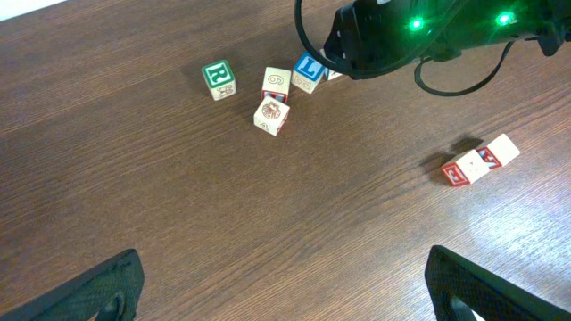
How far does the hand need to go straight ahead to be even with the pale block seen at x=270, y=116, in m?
The pale block seen at x=270, y=116: 0.240 m.
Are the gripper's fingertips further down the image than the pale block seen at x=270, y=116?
Yes.
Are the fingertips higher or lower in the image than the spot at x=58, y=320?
The fingertips are higher in the image.
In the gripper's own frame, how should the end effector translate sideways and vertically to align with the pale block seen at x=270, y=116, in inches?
Go 0.7 in left and 1.0 in down.
